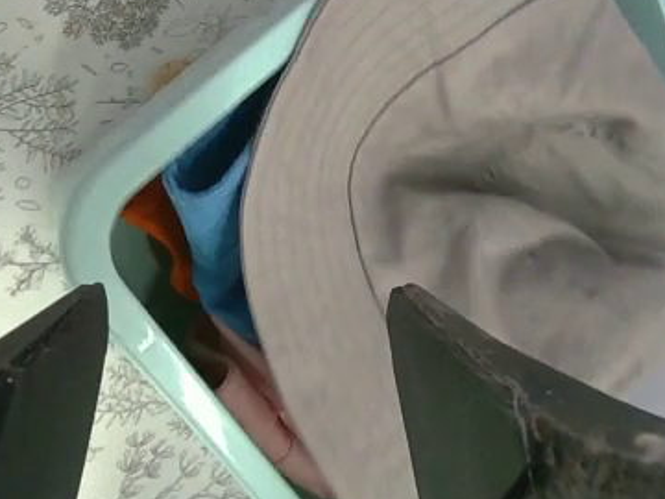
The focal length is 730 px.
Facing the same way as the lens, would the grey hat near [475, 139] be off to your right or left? right
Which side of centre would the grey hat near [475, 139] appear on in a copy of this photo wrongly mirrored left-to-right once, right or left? left
